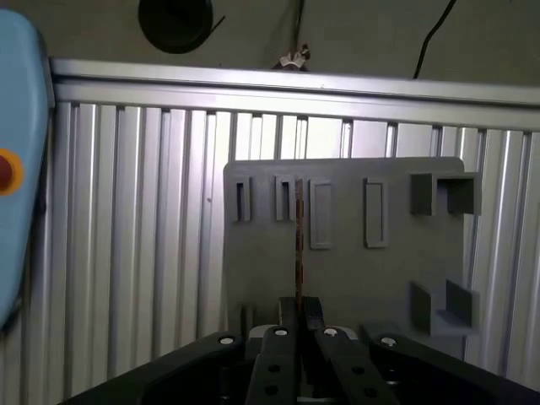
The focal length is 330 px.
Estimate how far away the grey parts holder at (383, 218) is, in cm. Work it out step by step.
Physical size ~ 20.7 cm
Edges: (223, 254), (461, 257)
Apparent size = sqrt((461 - 223)**2 + (257 - 254)**2) = 238 px
Distance = focal length * physical size / apparent size = 330 * 20.7 / 238 = 28.7 cm
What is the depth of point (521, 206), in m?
0.293
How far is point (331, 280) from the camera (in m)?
0.288
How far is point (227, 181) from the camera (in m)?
0.284
